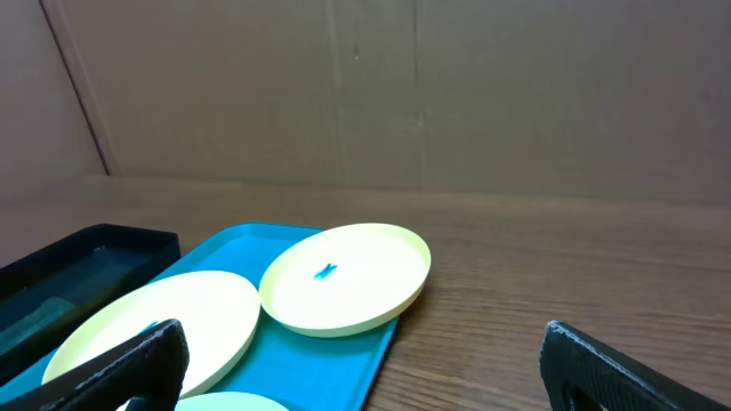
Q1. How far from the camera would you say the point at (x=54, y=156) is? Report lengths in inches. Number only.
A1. 36.3

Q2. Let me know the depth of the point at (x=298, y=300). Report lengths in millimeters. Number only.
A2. 388

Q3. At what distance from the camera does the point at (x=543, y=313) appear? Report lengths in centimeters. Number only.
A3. 34.8

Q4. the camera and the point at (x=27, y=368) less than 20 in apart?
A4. Yes

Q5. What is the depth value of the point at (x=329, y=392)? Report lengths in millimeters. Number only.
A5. 292

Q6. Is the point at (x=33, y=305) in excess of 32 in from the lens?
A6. No

